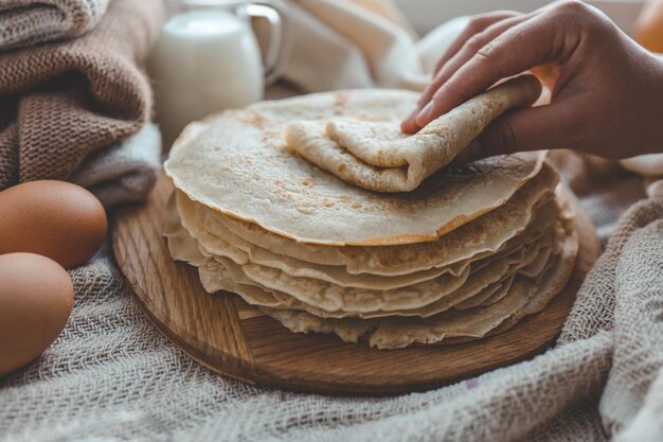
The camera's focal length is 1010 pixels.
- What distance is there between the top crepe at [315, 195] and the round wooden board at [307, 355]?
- Approx. 7.9 cm
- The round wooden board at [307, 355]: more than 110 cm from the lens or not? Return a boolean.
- False
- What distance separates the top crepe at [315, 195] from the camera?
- Approx. 49.2 cm
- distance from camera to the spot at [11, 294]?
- Approx. 43.6 cm
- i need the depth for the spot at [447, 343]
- Approx. 47.4 cm
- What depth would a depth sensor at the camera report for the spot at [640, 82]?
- Approx. 49.4 cm
